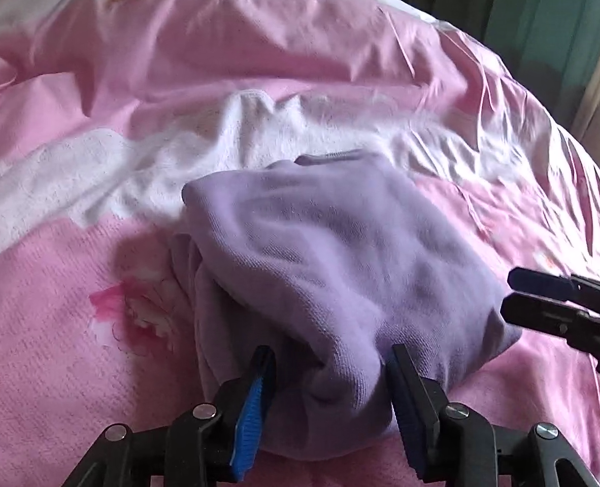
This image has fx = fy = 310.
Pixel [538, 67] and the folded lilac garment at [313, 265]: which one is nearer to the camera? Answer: The folded lilac garment at [313, 265] sits closer.
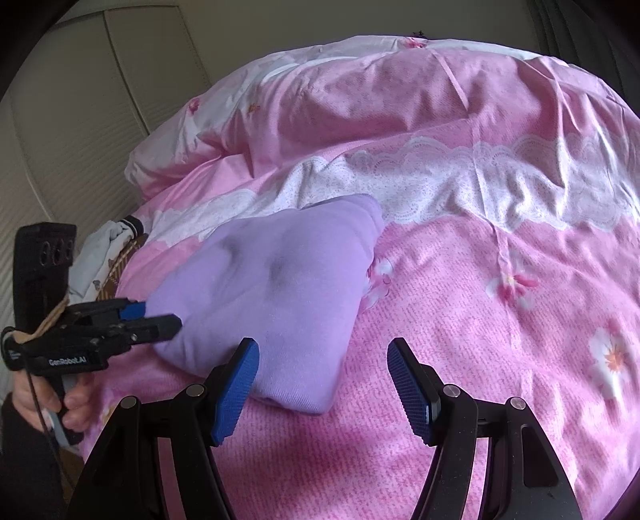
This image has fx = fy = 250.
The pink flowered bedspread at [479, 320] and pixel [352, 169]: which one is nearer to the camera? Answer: The pink flowered bedspread at [479, 320] sits closer.
